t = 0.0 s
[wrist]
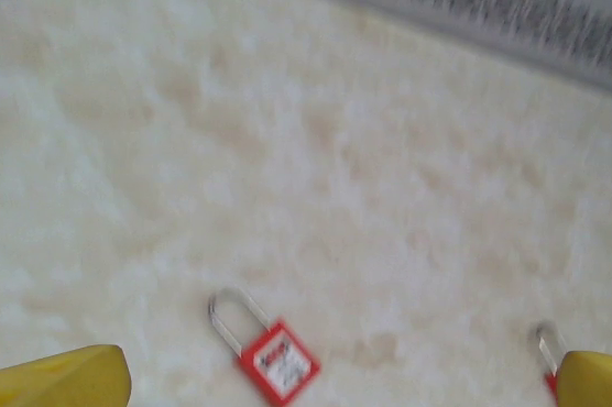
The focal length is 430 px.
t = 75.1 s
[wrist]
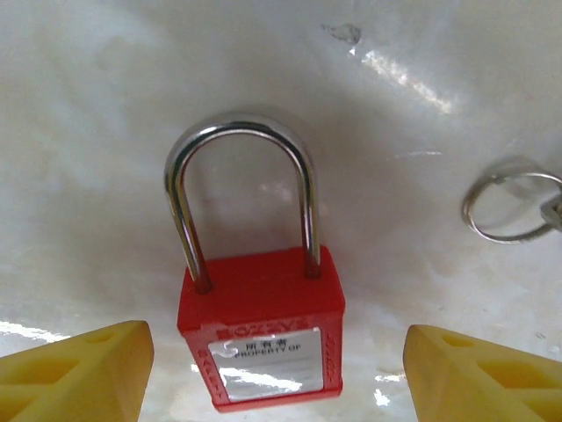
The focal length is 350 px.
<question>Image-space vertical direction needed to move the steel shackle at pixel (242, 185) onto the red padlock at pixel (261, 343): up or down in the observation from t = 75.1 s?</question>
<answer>down</answer>
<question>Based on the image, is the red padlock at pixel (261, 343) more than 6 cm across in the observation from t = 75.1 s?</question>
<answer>nope</answer>
